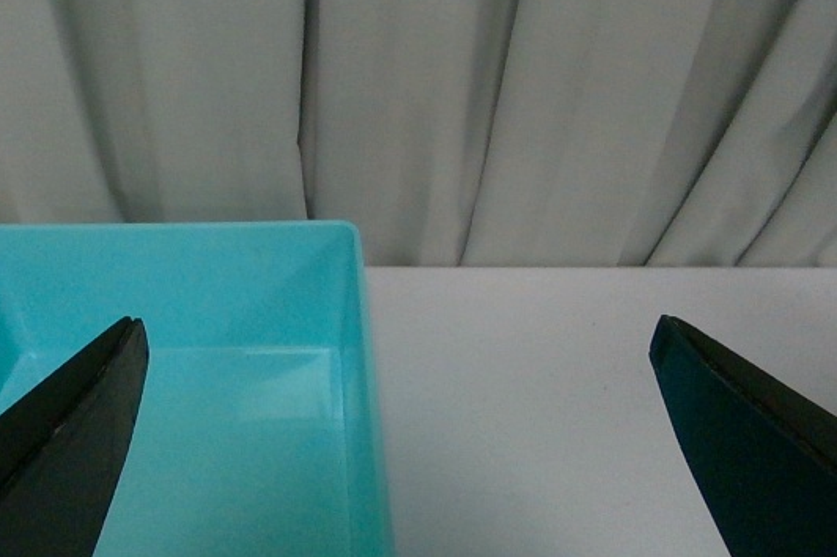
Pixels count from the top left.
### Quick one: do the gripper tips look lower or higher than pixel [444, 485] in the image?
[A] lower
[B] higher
B

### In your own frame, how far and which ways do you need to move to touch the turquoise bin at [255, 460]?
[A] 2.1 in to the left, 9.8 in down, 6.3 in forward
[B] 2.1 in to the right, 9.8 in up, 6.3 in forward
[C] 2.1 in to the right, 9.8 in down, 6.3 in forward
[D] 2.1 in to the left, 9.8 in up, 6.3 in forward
A

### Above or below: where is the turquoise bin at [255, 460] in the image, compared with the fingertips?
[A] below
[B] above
A

